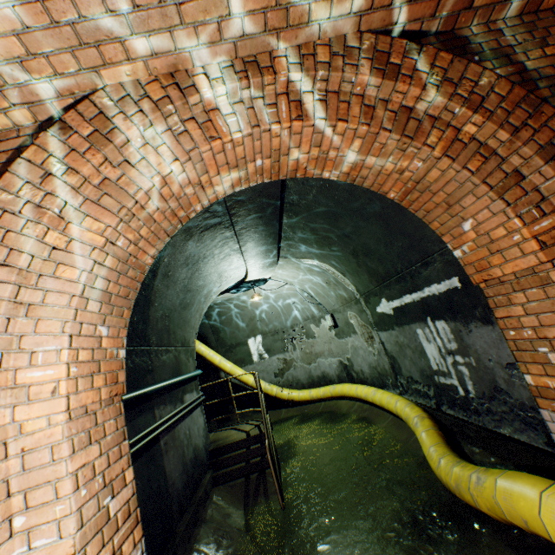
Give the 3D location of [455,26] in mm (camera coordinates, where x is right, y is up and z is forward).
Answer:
(1445, 2036, 2250)

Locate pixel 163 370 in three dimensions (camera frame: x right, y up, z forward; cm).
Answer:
(-195, -159, 474)

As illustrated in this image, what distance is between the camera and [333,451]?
649cm

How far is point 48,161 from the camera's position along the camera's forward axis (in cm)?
178

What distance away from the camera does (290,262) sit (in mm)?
7762

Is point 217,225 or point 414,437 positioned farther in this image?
point 414,437

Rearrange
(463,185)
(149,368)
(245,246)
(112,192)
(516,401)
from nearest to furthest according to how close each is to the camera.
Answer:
(112,192) → (463,185) → (516,401) → (149,368) → (245,246)

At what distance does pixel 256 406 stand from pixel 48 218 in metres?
10.6

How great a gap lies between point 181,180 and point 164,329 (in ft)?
11.2

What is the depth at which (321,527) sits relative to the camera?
4.09m

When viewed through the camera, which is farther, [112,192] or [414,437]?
[414,437]

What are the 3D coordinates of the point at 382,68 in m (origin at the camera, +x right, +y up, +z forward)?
(0.77, 1.53, 2.02)

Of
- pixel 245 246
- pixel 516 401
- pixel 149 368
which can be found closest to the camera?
pixel 516 401

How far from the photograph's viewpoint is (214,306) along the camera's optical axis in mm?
10406

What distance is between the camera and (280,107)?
210 cm

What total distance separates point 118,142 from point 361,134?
1751 mm

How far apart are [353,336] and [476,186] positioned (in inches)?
274

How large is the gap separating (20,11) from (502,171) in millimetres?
3139

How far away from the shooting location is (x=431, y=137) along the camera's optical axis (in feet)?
6.75

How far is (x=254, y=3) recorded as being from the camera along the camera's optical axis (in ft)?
5.82

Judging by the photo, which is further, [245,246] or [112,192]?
[245,246]

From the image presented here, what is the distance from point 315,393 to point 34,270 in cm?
950

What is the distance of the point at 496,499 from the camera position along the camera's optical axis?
8.00 feet
